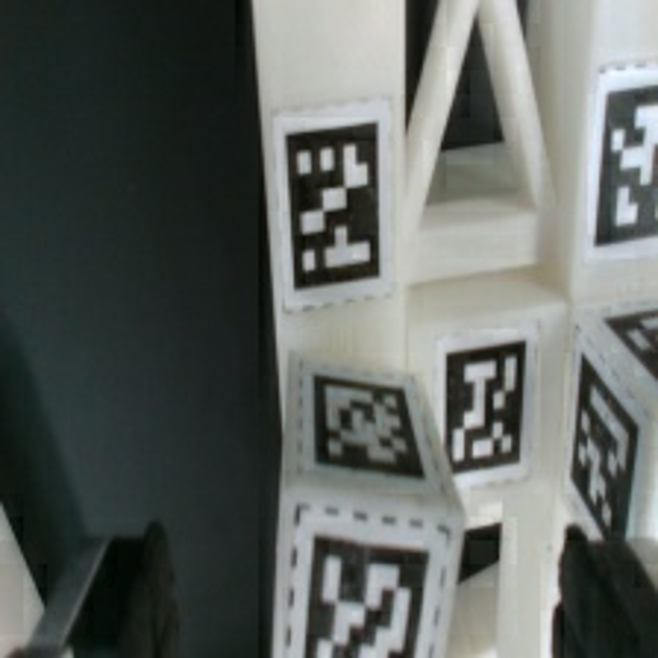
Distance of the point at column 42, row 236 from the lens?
It's about 20.0 cm away.

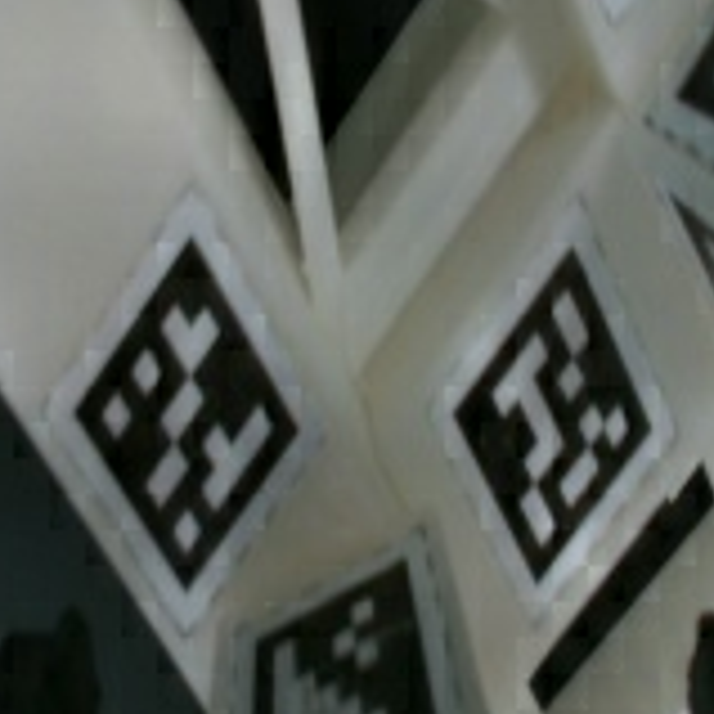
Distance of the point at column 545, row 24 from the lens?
It's about 9.2 cm away.

